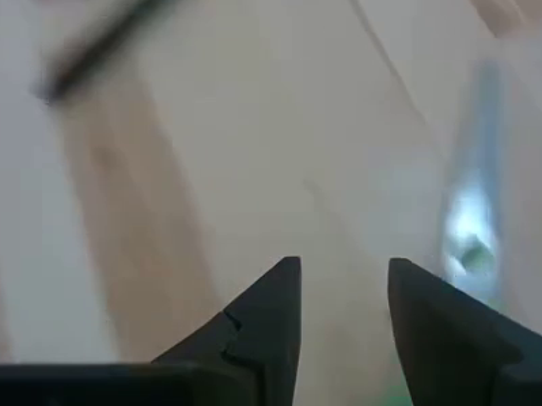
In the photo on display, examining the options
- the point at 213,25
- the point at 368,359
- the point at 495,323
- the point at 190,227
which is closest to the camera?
the point at 495,323

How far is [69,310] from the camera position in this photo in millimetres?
164

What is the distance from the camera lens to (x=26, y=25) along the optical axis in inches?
7.97

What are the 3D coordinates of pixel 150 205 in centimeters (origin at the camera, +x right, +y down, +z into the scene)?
(-4.5, 0.1, 17.1)

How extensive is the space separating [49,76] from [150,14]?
0.050m

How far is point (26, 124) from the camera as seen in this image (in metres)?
0.188

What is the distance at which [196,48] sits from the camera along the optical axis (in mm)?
189

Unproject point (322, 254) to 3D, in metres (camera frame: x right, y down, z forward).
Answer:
(0.019, 0.019, 0.158)

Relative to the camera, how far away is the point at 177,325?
158mm

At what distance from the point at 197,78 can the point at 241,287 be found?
88 mm

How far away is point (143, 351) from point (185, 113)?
3.60 inches

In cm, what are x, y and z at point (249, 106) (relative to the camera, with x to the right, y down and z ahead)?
(-0.8, -3.9, 17.8)

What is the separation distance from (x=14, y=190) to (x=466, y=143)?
17.7 cm

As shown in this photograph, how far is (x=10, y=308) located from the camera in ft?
0.547

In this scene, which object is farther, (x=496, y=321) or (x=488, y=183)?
(x=488, y=183)

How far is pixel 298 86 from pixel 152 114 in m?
0.060

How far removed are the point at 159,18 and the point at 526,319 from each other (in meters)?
0.188

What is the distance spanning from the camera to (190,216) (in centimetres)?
16.8

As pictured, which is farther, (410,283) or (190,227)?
(190,227)

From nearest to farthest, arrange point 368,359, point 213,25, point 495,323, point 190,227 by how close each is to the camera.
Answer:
point 495,323
point 368,359
point 190,227
point 213,25

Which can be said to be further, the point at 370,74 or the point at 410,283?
the point at 370,74

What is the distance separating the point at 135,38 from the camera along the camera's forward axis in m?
0.193

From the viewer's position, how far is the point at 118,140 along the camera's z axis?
18.1 cm
